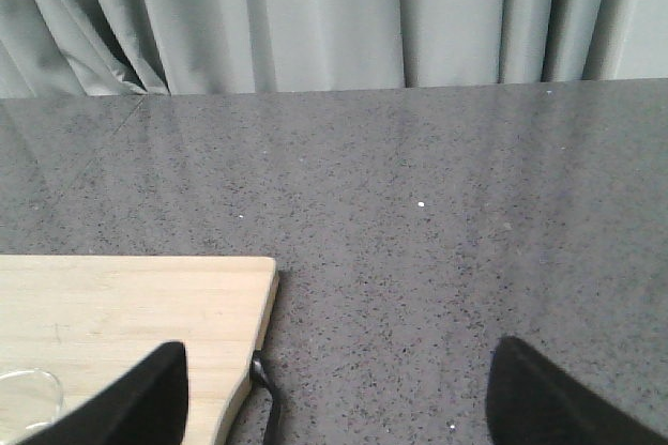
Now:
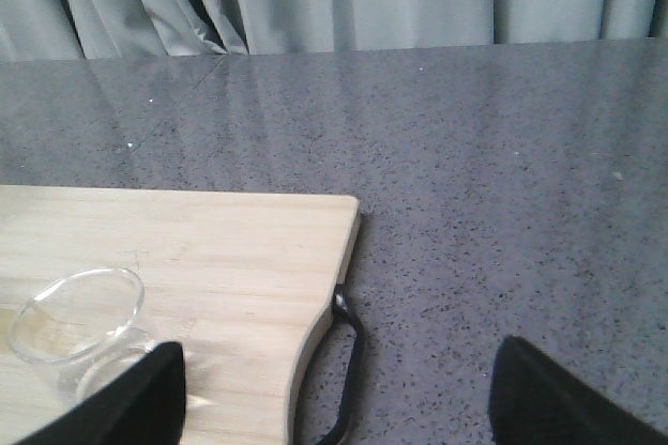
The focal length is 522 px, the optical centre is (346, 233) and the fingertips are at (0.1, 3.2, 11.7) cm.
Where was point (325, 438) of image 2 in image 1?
out of view
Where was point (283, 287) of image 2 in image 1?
[203, 358]
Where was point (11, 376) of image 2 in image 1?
out of view
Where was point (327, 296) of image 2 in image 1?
[245, 365]
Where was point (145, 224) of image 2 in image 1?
[65, 294]
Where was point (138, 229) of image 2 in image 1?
[58, 300]
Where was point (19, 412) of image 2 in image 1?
out of view
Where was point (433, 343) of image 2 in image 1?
[343, 403]
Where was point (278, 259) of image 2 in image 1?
[198, 328]
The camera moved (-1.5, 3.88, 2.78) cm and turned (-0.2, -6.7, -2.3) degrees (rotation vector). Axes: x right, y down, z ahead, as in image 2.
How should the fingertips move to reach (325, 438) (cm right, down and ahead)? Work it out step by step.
In image 1: out of view, so can't triangulate
Depth by eye ≈ 21.7 cm
Right of the camera = (x - centre x) * depth / focal length = (325 - 346) * 21.7 / 522 = -0.9 cm
Down from the camera = (y - centre y) * depth / focal length = (438 - 233) * 21.7 / 522 = 8.5 cm
Offset = (right, down, depth) - fingertips = (-0.9, 8.5, 21.7) - (0.1, 3.2, 11.7) = (-1.0, 5.3, 10.0) cm
Between the fingers? no
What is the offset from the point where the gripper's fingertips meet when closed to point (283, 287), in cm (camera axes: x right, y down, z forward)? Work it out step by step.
In image 1: (203, 358)
Lens distortion: small
Corrected for the turn = (203, 358) rotated by (0.2, 6.7, 2.3) degrees = (262, 348)
Disparity in y = 348 - 287 = 61 px
Pixels from centre = 348 - 233 = 115 px
Depth = (focal length * move down - pixels from centre * move ahead) / disparity = (522 * 3.88 - 115 * 2.78) / 61 = (2025.36 - 319.7) / 61 = 1705.66 / 61 = 28.0 cm
Right of the camera = (x - centre x) * depth / focal length = (283 - 346) * 28.0 / 522 = -3.4 cm
Down from the camera = (y - centre y) * depth / focal length = (287 - 233) * 28.0 / 522 = 2.9 cm
Offset = (right, down, depth) - fingertips = (-3.4, 2.9, 28.0) - (0.1, 3.2, 11.7) = (-3.5, -0.3, 16.3) cm
Between the fingers? no
